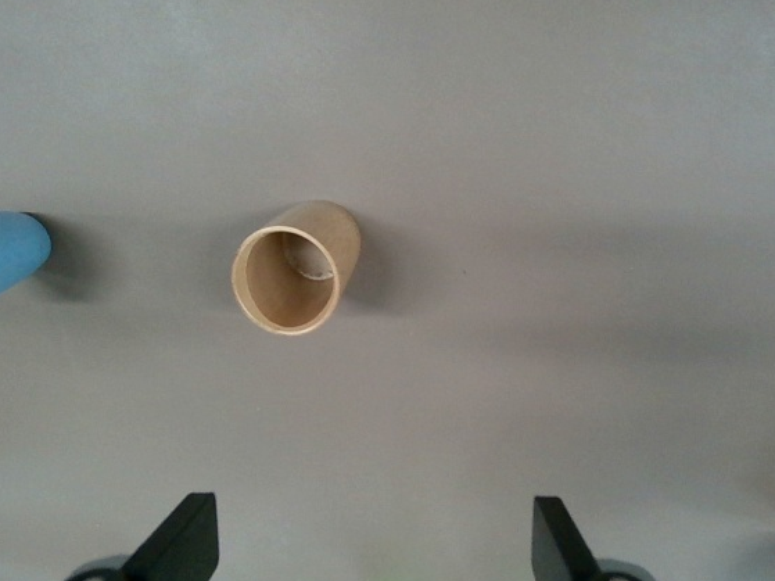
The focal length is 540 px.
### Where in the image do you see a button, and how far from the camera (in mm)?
not in this picture

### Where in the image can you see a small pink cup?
no small pink cup visible

